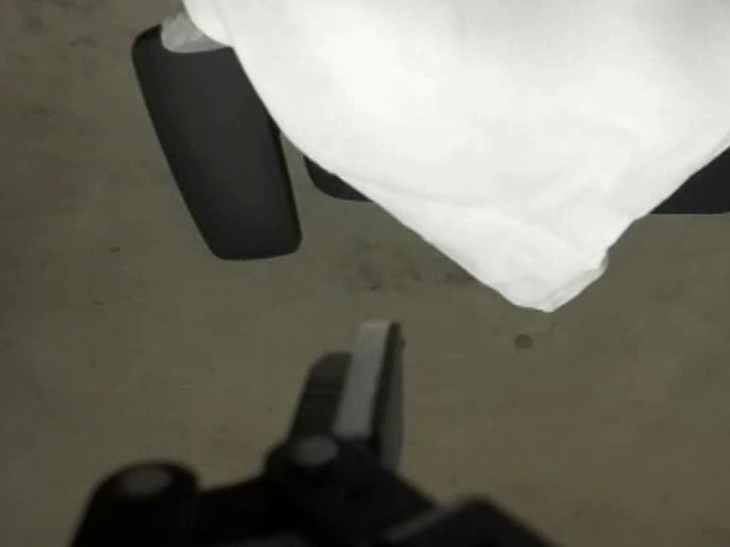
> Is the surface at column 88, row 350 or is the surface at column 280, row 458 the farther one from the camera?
the surface at column 88, row 350
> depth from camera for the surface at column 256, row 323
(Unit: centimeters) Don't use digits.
one hundred seventy-six centimetres
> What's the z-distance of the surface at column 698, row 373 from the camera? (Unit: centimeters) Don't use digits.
one hundred sixty-nine centimetres
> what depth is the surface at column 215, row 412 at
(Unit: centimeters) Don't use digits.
one hundred ninety-two centimetres
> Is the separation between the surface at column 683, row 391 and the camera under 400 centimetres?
yes
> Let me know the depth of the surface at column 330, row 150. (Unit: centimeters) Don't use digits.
twenty-nine centimetres
